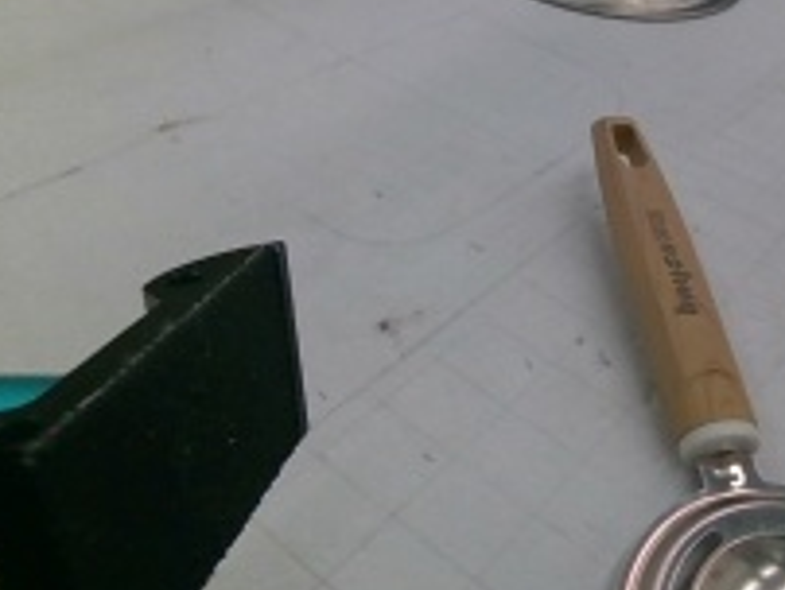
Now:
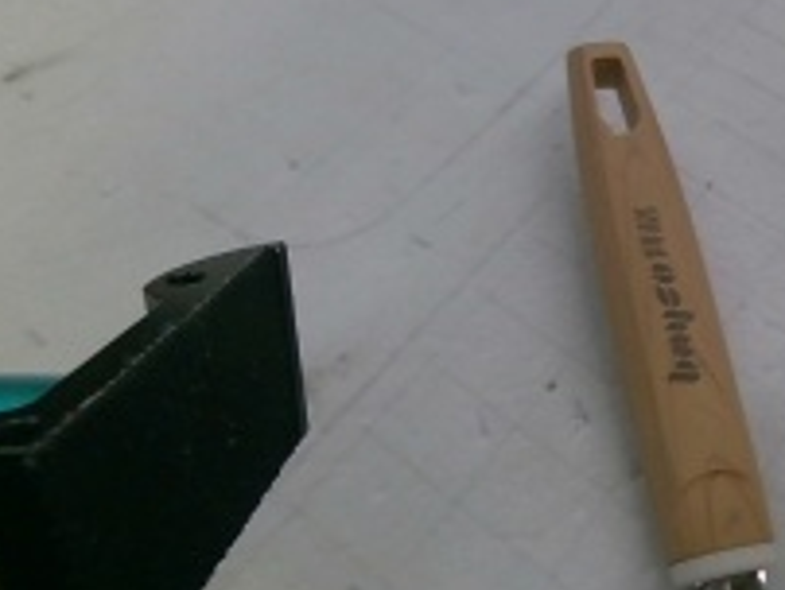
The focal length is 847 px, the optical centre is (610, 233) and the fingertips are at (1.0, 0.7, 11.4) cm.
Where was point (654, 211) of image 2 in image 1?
[661, 213]
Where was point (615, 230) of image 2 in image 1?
[632, 223]
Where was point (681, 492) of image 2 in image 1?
[687, 385]
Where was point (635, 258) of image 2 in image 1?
[648, 239]
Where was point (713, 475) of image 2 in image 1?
[710, 373]
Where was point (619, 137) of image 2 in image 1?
[633, 171]
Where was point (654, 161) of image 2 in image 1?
[659, 185]
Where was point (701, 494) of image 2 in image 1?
[701, 386]
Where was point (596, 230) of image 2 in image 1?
[617, 229]
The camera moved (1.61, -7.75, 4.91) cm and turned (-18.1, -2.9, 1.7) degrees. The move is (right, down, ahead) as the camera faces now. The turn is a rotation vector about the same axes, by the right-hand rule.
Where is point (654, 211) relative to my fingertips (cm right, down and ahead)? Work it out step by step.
Same point in image 1: (661, 213)
Lens distortion: small
With the camera's turn undone = (661, 213) rotated by (18.1, 2.9, -1.7) degrees = (704, -69)
Parallax in y = -69 - 211 = -280 px
Pixels from centre = -69 - 233 = -302 px
Depth = (focal length · move down - pixels from centre · move ahead) / parallax = (847 · (-7.75) - (-302) · 4.91) / (-280) = (-6564.25 - (-1482.82)) / (-280) = -5081.43 / (-280) = 18.1 cm
Right of the camera = (x - centre x) · depth / focal length = (654 - 610) · 18.1 / 847 = 0.9 cm
Down from the camera = (y - centre y) · depth / focal length = (211 - 233) · 18.1 / 847 = -0.5 cm
Offset = (right, down, depth) - fingertips = (0.9, -0.5, 18.1) - (1.0, 0.7, 11.4) = (-0.1, -1.2, 6.7) cm
Between the fingers? no
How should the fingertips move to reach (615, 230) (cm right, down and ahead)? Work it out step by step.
Same point in image 1: (632, 223)
Lens distortion: small
With the camera's turn undone = (632, 223) rotated by (18.1, 2.9, -1.7) degrees = (673, -57)
Parallax in y = -57 - 230 = -287 px
Pixels from centre = -57 - 233 = -290 px
Depth = (focal length · move down - pixels from centre · move ahead) / parallax = (847 · (-7.75) - (-290) · 4.91) / (-287) = (-6564.25 - (-1423.9)) / (-287) = -5140.35 / (-287) = 17.9 cm
Right of the camera = (x - centre x) · depth / focal length = (615 - 610) · 17.9 / 847 = 0.1 cm
Down from the camera = (y - centre y) · depth / focal length = (230 - 233) · 17.9 / 847 = -0.1 cm
Offset = (right, down, depth) - fingertips = (0.1, -0.1, 17.9) - (1.0, 0.7, 11.4) = (-0.9, -0.8, 6.5) cm
Between the fingers? no
